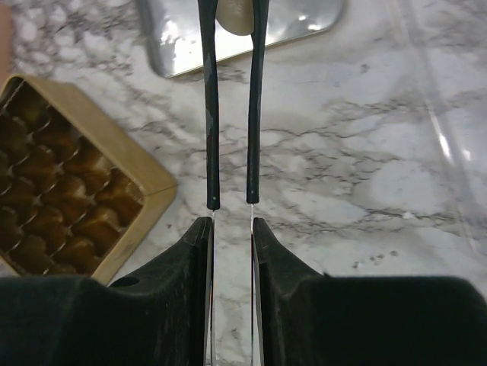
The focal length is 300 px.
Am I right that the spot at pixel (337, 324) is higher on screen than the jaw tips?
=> no
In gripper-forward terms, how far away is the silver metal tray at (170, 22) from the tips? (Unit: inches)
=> 8.8 inches
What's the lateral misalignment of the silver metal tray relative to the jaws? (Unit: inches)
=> left by 2.6 inches
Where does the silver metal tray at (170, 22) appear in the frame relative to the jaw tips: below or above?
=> above
